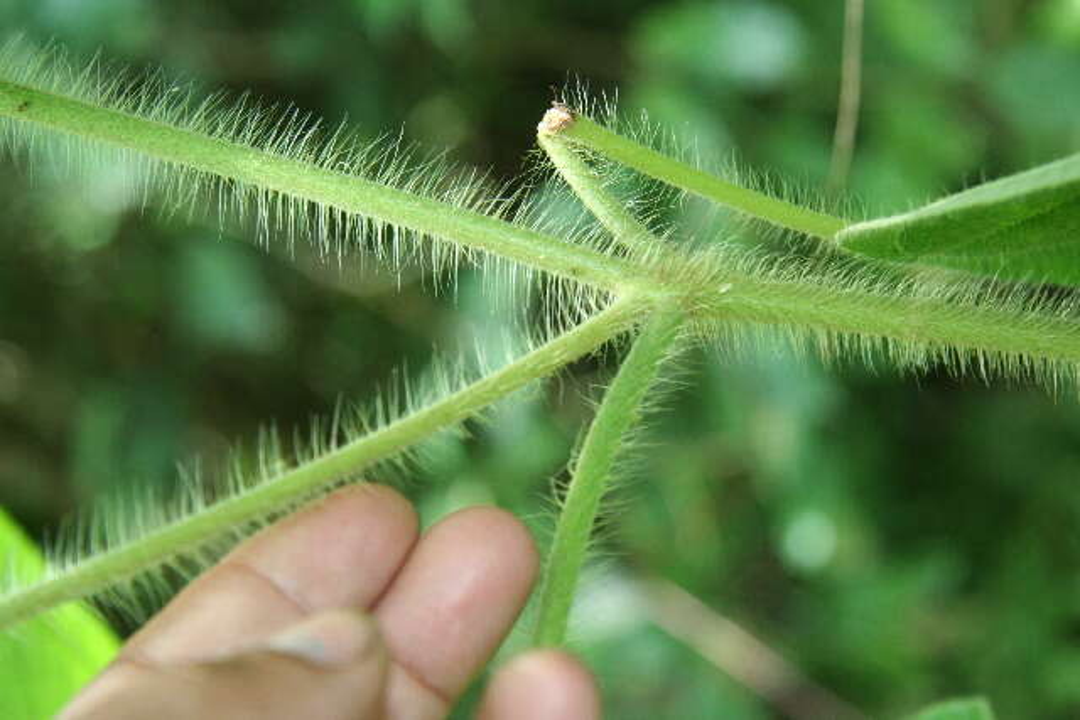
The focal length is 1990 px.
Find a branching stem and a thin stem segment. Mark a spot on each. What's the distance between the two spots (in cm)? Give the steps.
Branching stem: pixel (697, 181), depth: about 26.6 cm
Thin stem segment: pixel (599, 472), depth: about 27.2 cm
Offset in the image plane: about 4.1 cm
Depth offset = 27.2 - 26.6 = 0.6 cm
Distance = sqrt(offset in the image plane^2 + depth offset^2) = sqrt(4.1^2 + 0.6^2) = 4.1 cm
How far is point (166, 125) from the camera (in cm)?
27.1
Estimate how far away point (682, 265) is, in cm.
27.1
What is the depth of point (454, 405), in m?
0.276
